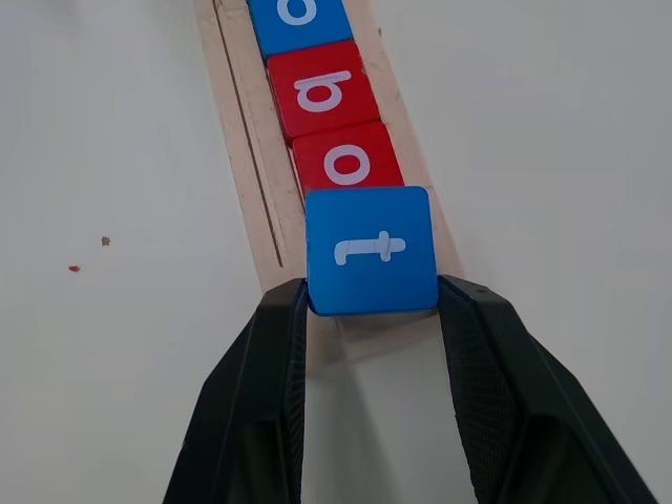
width across the blue block at (372, 265) ... 1.1 in
distance camera to the blue block at (372, 265) ... 3.7 in
